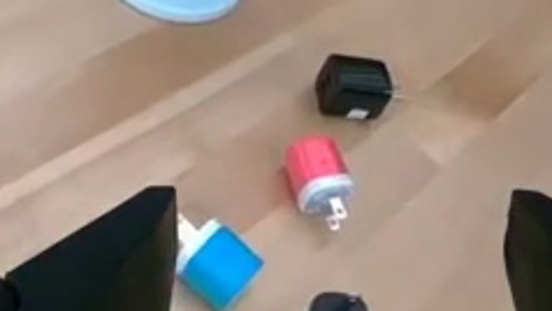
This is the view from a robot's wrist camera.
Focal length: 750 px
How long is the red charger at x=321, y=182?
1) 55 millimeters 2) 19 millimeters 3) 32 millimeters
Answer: 1) 55 millimeters
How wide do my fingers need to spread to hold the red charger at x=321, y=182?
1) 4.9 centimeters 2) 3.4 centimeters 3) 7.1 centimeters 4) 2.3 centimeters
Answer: 2) 3.4 centimeters
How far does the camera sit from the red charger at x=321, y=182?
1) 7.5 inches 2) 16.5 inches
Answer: 2) 16.5 inches
